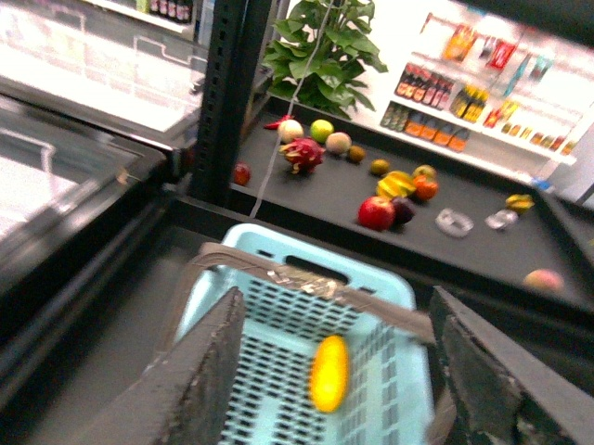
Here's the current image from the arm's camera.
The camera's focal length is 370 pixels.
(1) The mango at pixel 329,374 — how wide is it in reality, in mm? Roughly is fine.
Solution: about 63 mm
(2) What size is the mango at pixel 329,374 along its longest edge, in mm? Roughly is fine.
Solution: about 119 mm
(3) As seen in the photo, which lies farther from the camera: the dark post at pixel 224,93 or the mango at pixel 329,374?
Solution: the dark post
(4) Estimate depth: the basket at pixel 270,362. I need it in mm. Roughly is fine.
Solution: about 615 mm
